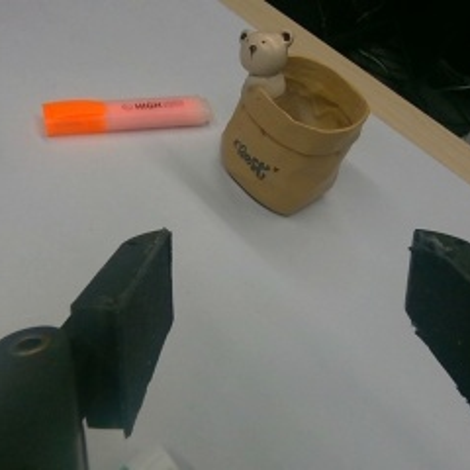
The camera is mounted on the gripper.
is the tan cup located at (x=288, y=138) over 100 mm wide
A. Yes B. No
=> B
Determine the distance from the tan cup located at (x=288, y=138) to the small pale figurine located at (x=265, y=44).
A. 53 mm B. 28 mm
=> A
Which is the closer of the two, the tan cup located at (x=288, y=138) or the orange marker located at (x=77, y=116)?
A. the tan cup B. the orange marker
=> A
